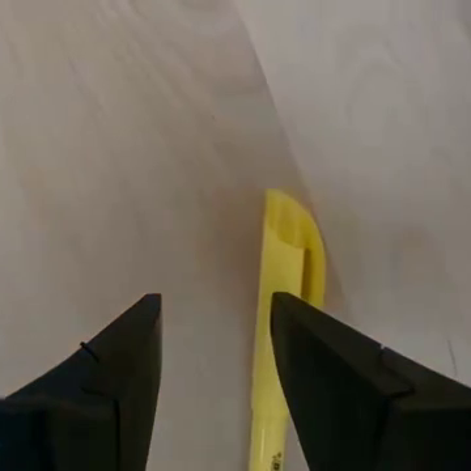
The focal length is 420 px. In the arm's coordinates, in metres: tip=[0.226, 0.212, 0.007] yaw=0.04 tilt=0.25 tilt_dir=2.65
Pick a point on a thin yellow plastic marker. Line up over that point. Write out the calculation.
Thin yellow plastic marker: pixel (293, 262)
Spot straight below the gripper: (223, 286)
Gap right in the picture ≈ 0.019 m
Gap up in the picture ≈ 0.010 m
Picture right, in the arm's axes = (cos(yaw), sin(yaw)) = (cos(0.04), sin(0.04)) = (0.999, 0.040)
Picture up, in the arm's axes = (-sin(yaw), cos(yaw)) = (-0.040, 0.999)
Move = gap right × picture right + gap up × picture up = 0.019 × (0.999, 0.040) + 0.010 × (-0.040, 0.999) = (0.019, 0.011) m
Target = tip + move = (0.226, 0.212) + (0.019, 0.011) = (0.245, 0.223) m
Length of the move = √(0.019² + 0.011²) = 0.022 m
Lined up before the move (within 0.02 m)? 0.022 ≥ 0.02, so no
